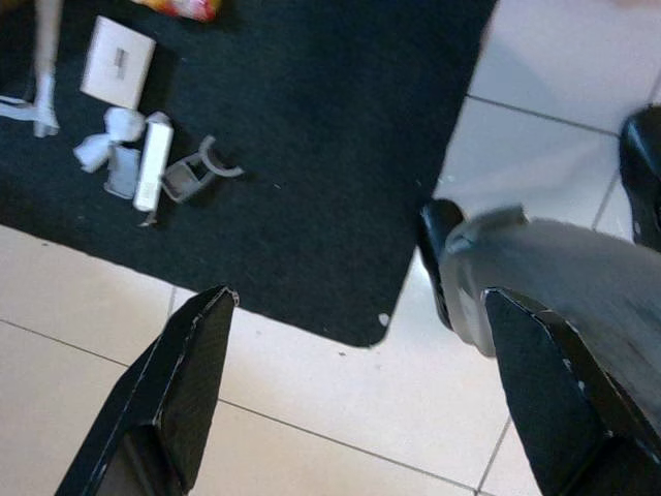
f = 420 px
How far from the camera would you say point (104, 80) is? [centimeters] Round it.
57 cm
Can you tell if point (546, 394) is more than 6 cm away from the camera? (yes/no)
yes
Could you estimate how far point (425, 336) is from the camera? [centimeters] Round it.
66 cm
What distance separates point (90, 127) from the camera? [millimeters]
653 mm
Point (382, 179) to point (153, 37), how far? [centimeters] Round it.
39 cm
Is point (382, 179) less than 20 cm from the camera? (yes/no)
no
